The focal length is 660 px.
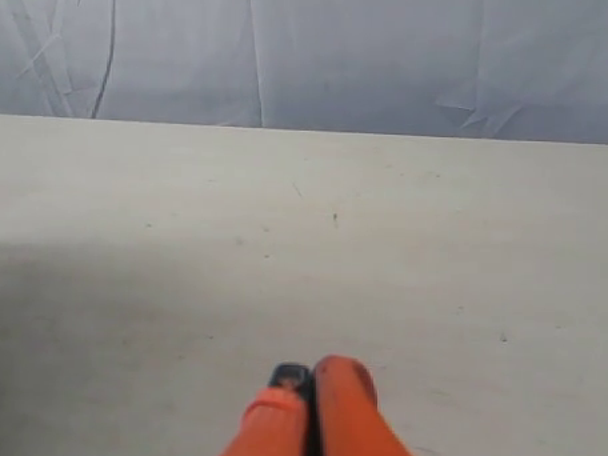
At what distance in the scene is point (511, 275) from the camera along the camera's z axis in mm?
466

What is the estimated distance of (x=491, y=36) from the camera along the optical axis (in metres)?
0.692

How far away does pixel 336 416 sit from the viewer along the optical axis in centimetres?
9.4

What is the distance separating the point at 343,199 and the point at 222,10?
0.308 m

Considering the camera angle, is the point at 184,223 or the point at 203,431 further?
the point at 184,223

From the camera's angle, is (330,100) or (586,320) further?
(330,100)

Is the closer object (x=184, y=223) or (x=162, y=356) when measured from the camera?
(x=162, y=356)

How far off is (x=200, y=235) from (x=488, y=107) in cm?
38.2

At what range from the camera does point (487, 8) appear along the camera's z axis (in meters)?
0.678

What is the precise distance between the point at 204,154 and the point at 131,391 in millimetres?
320

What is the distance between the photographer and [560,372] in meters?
0.383

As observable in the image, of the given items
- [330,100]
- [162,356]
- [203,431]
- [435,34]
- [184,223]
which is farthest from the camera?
[330,100]

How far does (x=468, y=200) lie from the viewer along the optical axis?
562 mm

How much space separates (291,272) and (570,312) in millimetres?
191

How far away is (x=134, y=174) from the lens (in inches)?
24.35

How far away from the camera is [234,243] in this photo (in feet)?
1.675

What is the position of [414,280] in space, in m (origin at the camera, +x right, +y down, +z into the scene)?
(0.078, 0.037, 0.464)

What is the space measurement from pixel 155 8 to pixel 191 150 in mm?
207

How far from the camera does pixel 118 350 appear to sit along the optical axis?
409mm

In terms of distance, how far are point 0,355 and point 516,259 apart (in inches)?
13.99

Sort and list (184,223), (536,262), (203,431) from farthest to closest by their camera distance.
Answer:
(184,223), (536,262), (203,431)

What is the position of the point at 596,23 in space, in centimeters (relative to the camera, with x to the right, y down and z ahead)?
(29.4, -20.5, 66.1)

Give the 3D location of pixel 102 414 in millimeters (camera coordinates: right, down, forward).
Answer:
(-111, 102, 365)
